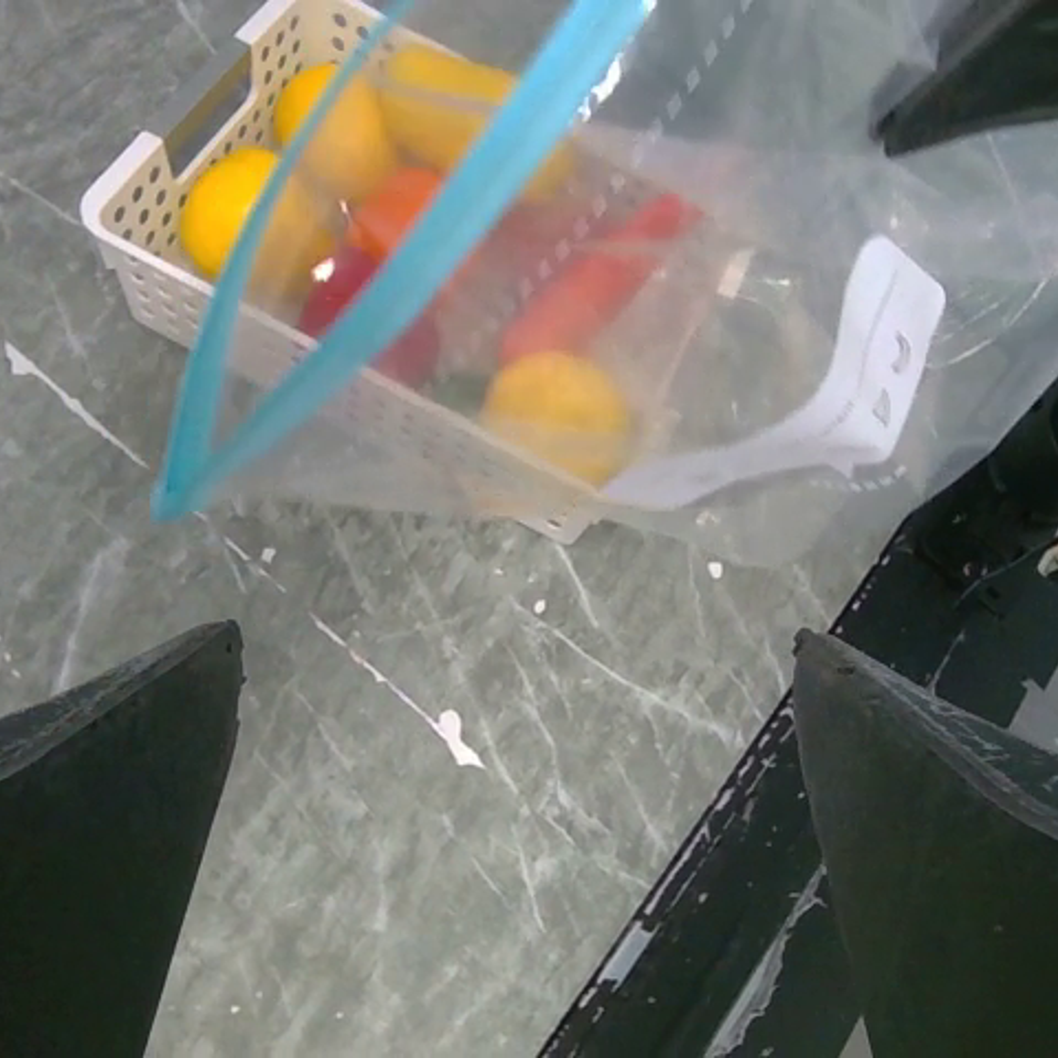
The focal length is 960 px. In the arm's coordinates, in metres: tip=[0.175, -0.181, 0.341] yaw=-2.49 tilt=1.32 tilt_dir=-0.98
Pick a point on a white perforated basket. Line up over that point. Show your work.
White perforated basket: pixel (175, 142)
Where the gripper would land: (363, 856)
Gap right in the picture: about -0.129 m
Gap up in the picture: about 0.324 m
Picture right, in the arm's axes = (cos(yaw), sin(yaw)) = (cos(-2.49), sin(-2.49)) = (-0.795, -0.606)
Picture up, in the arm's axes = (-sin(yaw), cos(yaw)) = (0.606, -0.795)
Move = gap right * picture right + gap up * picture up = -0.129 * (-0.795, -0.606) + 0.324 * (0.606, -0.795) = (0.299, -0.179) m
Goal = tip + move = (0.175, -0.181) + (0.299, -0.179) = (0.474, -0.360) m
Distance to move = sqrt(0.299^2 + (-0.179)^2) = 0.348 m
Lined up before moving (within 0.02 m)? 0.348 >= 0.02, so no
